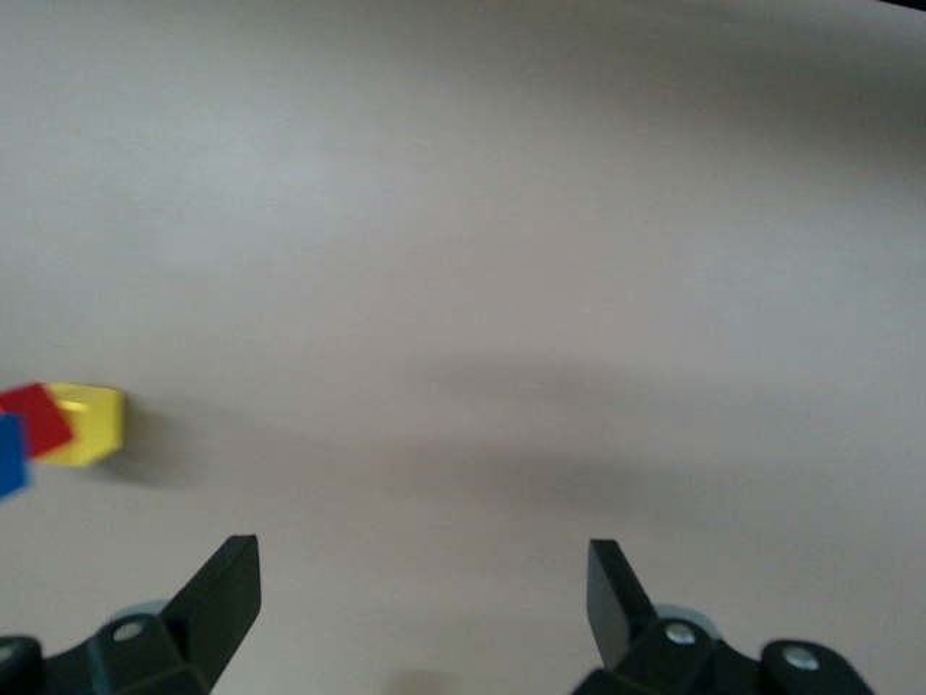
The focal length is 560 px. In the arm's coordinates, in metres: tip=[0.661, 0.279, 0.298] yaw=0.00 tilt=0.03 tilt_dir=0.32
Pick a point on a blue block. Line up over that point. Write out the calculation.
Blue block: at (15, 474)
Spot straight below the gripper: (441, 382)
Offset right in the picture ≈ -0.271 m
Offset up in the picture ≈ -0.035 m
Picture right, in the arm's axes = (cos(yaw), sin(yaw)) = (cos(0.00), sin(0.00)) = (1.000, 0.000)
Picture up, in the arm's axes = (-sin(yaw), cos(yaw)) = (0.000, 1.000)
Move = offset right × picture right + offset up × picture up = -0.271 × (1.000, 0.000) + (-0.035) × (0.000, 1.000) = (-0.271, -0.035) m
Goal = tip + move = (0.661, 0.279) + (-0.271, -0.035) = (0.390, 0.244) m
Length of the move = √((-0.271)² + (-0.035)²) = 0.273 m
Lined up to begin with (within 0.02 m)? 0.273 ≥ 0.02, so no
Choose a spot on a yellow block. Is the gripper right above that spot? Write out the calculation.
Yellow block: at (91, 409)
Spot straight below the gripper: (441, 382)
Offset right in the picture ≈ -0.265 m
Offset up in the picture ≈ -0.009 m
Picture right, in the arm's axes = (cos(yaw), sin(yaw)) = (cos(0.00), sin(0.00)) = (1.000, 0.000)
Picture up, in the arm's axes = (-sin(yaw), cos(yaw)) = (0.000, 1.000)
Move = offset right × picture right + offset up × picture up = -0.265 × (1.000, 0.000) + (-0.009) × (0.000, 1.000) = (-0.265, -0.009) m
Goal = tip + move = (0.661, 0.279) + (-0.265, -0.009) = (0.396, 0.270) m
Length of the move = √((-0.265)² + (-0.009)²) = 0.265 m
Lined up (within 0.02 m)? 0.265 ≥ 0.02, so no
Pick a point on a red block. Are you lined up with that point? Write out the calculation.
Red block: at (47, 427)
Spot straight below the gripper: (441, 382)
Offset right in the picture ≈ -0.272 m
Offset up in the picture ≈ -0.013 m
Picture right, in the arm's axes = (cos(yaw), sin(yaw)) = (cos(0.00), sin(0.00)) = (1.000, 0.000)
Picture up, in the arm's axes = (-sin(yaw), cos(yaw)) = (0.000, 1.000)
Move = offset right × picture right + offset up × picture up = -0.272 × (1.000, 0.000) + (-0.013) × (0.000, 1.000) = (-0.272, -0.013) m
Goal = tip + move = (0.661, 0.279) + (-0.272, -0.013) = (0.389, 0.266) m
Length of the move = √((-0.272)² + (-0.013)²) = 0.272 m
Lined up (within 0.02 m)? 0.272 ≥ 0.02, so no
